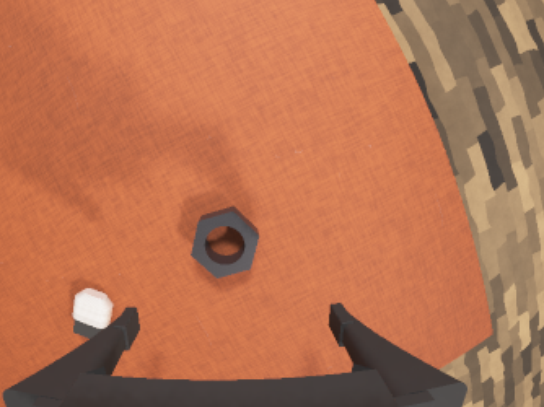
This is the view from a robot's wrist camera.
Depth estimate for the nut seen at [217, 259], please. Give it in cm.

22.3

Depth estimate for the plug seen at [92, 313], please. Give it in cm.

21.8

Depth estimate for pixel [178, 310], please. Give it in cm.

24.0

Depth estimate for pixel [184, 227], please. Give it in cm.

23.2

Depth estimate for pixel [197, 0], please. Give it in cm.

20.9

